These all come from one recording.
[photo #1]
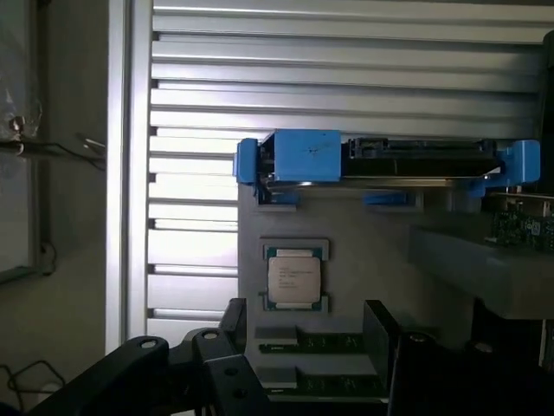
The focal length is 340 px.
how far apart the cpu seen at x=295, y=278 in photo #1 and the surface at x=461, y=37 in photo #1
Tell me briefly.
My estimate is 0.242 meters.
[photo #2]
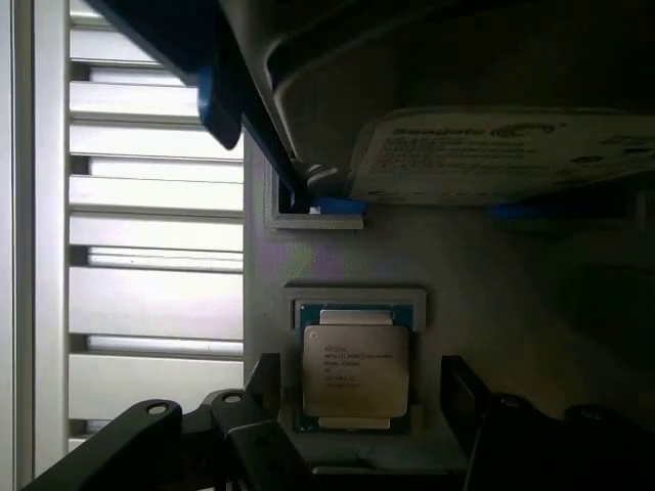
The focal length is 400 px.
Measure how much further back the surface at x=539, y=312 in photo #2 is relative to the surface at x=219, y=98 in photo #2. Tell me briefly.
My estimate is 0.128 meters.
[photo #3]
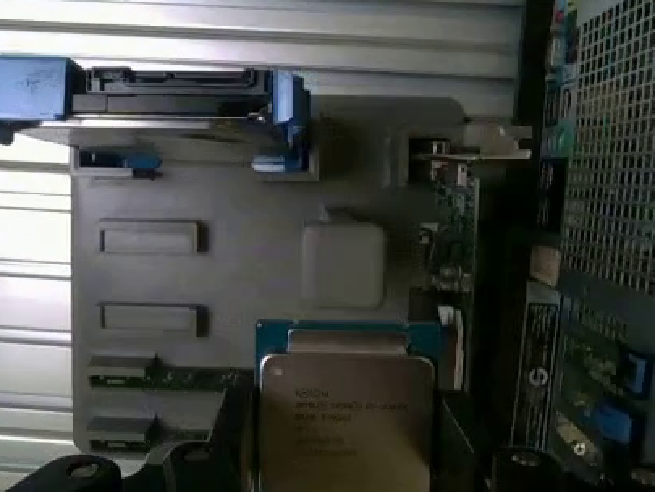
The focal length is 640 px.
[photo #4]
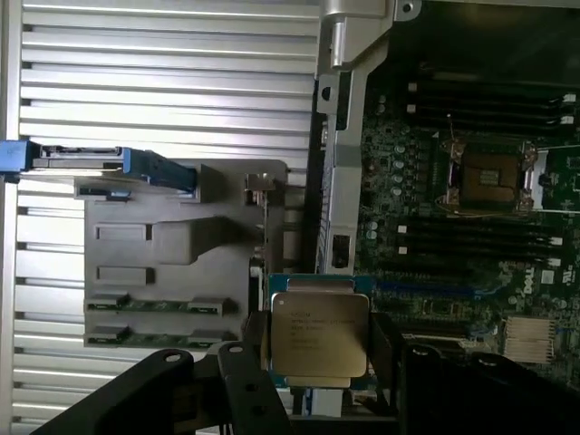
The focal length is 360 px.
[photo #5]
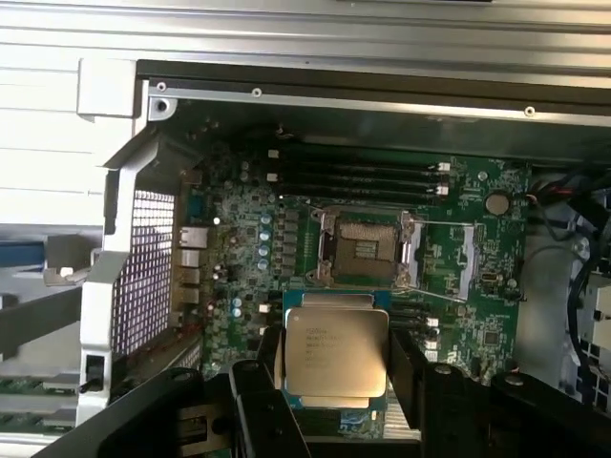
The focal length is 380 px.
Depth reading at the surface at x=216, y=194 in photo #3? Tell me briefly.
Somewhere near 0.349 meters.
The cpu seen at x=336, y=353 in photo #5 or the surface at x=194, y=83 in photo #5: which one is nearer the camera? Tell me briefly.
Closer: the cpu seen at x=336, y=353 in photo #5
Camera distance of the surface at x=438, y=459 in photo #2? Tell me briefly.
It's 0.175 meters away.
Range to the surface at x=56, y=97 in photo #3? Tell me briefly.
0.194 meters.
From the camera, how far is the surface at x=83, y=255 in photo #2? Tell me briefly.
0.179 meters from the camera.
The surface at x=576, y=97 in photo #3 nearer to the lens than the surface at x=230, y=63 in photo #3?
yes
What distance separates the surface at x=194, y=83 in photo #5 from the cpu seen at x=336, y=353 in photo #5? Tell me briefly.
Just about 0.153 meters.
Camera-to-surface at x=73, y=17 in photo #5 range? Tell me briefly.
Approximately 0.372 meters.
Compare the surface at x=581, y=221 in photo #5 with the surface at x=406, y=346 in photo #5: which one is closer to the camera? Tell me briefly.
The surface at x=406, y=346 in photo #5 is nearer the lens.
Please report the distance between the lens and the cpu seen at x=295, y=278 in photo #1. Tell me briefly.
That's 0.276 meters.
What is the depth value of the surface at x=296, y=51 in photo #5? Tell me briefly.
Around 0.360 meters.
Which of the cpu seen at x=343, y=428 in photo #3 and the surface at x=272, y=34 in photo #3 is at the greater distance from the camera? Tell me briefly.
The surface at x=272, y=34 in photo #3 is more distant.
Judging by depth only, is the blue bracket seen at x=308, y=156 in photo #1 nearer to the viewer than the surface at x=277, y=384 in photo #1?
yes
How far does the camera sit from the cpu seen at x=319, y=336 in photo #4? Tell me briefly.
About 0.141 meters from the camera.
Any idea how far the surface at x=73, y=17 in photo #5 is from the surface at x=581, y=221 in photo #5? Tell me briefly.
roughly 0.527 meters
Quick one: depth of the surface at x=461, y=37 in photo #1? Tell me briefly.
Roughly 0.280 meters.
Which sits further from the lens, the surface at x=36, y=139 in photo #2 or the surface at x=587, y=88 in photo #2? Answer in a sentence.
The surface at x=36, y=139 in photo #2 is the more distant one.
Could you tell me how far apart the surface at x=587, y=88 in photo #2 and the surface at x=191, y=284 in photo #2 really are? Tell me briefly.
0.164 meters or so.
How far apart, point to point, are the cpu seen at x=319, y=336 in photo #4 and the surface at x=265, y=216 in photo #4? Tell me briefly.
It comes to 0.171 meters.
